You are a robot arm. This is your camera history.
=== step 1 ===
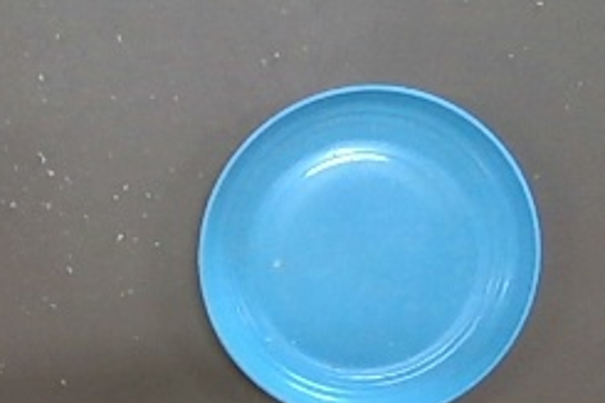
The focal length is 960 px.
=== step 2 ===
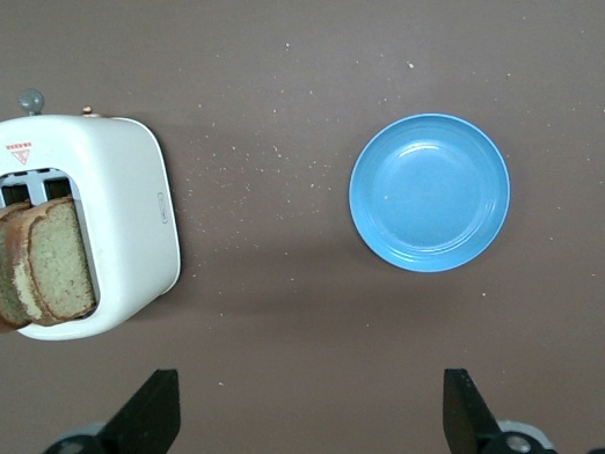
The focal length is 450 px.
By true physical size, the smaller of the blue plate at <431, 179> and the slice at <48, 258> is the slice.
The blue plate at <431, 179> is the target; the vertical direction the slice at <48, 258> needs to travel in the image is up.
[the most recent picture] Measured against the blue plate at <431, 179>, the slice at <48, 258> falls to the left in the image.
